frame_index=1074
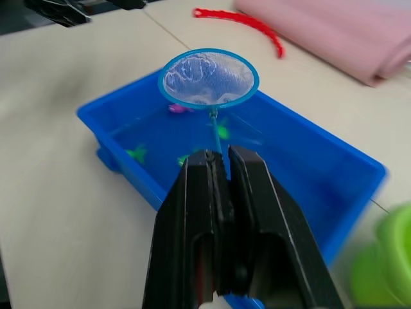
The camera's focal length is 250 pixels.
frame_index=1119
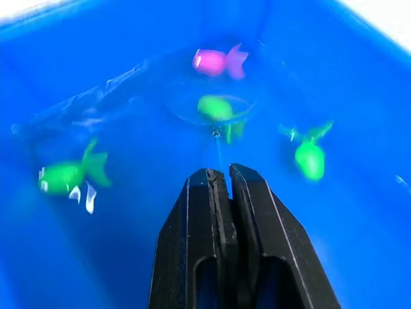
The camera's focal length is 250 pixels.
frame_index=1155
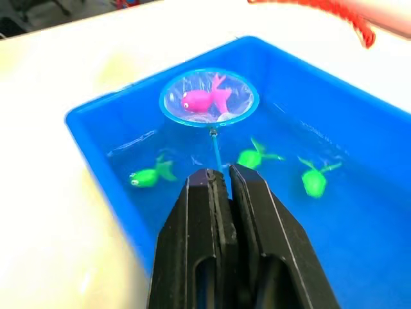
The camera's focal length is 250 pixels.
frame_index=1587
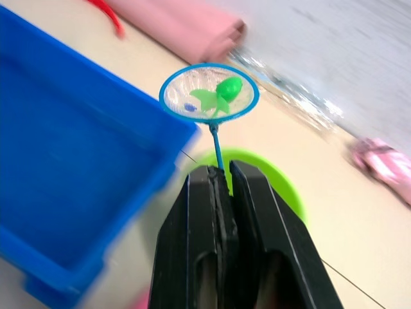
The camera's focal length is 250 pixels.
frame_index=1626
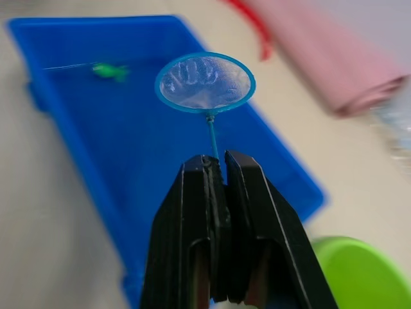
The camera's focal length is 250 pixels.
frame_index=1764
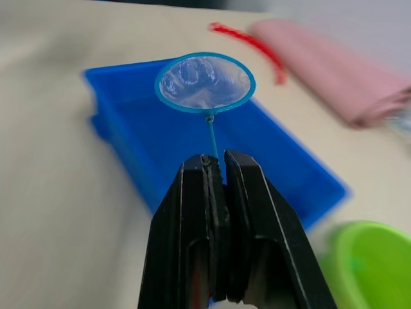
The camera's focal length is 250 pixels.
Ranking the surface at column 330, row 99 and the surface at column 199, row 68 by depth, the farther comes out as the surface at column 330, row 99.
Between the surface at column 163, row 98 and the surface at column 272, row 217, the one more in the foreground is the surface at column 272, row 217.
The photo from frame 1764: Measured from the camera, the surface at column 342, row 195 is 247 mm away.
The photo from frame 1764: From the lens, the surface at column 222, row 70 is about 195 mm away.
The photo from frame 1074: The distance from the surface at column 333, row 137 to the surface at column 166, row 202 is 251 mm.
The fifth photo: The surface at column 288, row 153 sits 267 mm from the camera.
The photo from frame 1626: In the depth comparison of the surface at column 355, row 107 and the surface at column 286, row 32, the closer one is the surface at column 355, row 107.
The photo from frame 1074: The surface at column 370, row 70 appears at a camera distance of 450 mm.
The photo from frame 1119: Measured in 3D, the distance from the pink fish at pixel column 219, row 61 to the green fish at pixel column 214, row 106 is 37 mm.
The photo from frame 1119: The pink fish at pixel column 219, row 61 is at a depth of 180 mm.
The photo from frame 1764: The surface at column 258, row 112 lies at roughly 316 mm from the camera.
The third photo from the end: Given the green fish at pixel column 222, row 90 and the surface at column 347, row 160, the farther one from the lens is the surface at column 347, row 160.
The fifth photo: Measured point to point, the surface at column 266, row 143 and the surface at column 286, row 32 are 397 mm apart.
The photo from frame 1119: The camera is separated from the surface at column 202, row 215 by 64 mm.
